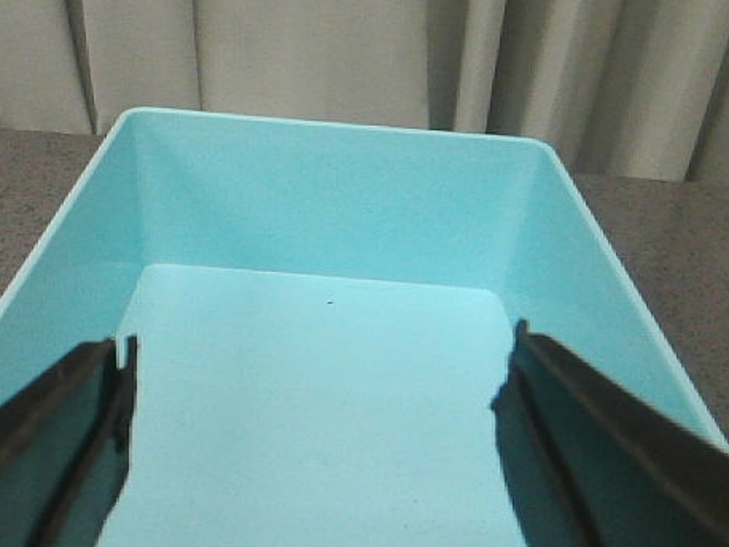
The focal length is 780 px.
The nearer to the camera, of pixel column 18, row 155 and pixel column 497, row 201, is pixel column 497, row 201.
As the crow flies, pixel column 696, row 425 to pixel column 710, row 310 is 26.8 cm.
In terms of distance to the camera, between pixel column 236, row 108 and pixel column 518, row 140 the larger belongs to pixel column 236, row 108.
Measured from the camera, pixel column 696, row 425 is 26.3 cm away.
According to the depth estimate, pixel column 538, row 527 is 10.4 cm from the camera.
